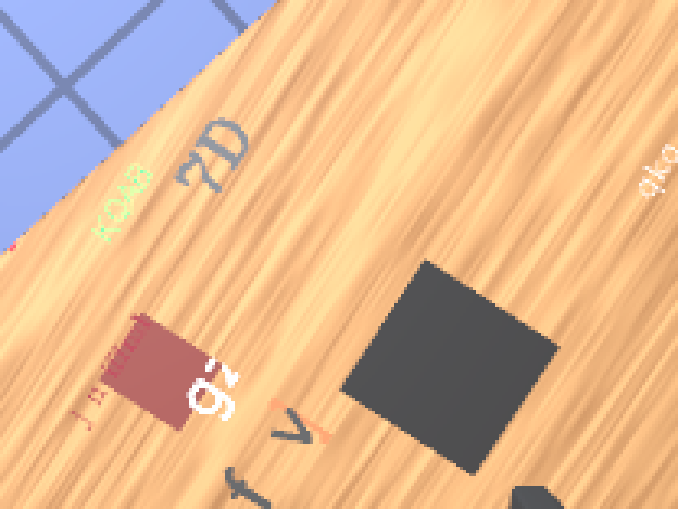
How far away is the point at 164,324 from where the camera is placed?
0.719 feet

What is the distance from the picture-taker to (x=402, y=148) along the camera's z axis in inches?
8.89

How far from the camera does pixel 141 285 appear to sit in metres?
0.219

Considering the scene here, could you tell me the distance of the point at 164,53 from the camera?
219 mm

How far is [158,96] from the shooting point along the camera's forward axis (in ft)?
0.719

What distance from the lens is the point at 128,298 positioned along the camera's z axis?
218 mm

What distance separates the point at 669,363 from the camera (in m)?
0.232

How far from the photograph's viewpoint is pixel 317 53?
22.4 centimetres

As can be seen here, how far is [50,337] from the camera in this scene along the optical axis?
0.710ft

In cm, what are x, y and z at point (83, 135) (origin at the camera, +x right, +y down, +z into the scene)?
(-5.8, -2.7, 21.7)
